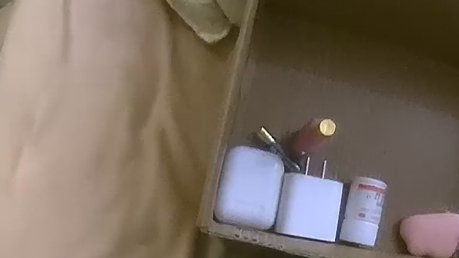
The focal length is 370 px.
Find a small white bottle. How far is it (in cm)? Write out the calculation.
Location: (367, 193)
Endpoints: (345, 206), (381, 215)
Size in the image = √((381 - 345)² + (215 - 206)²) = 37 px
True size ≈ 2.7 cm
Distance from the camera = focal length · true size / size in the image = 370 · 2.7 / 37 = 27.0 cm
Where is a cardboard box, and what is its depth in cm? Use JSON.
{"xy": [407, 11], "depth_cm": 24.4}
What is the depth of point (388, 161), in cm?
28.4
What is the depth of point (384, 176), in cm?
28.1
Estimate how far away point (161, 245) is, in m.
0.237
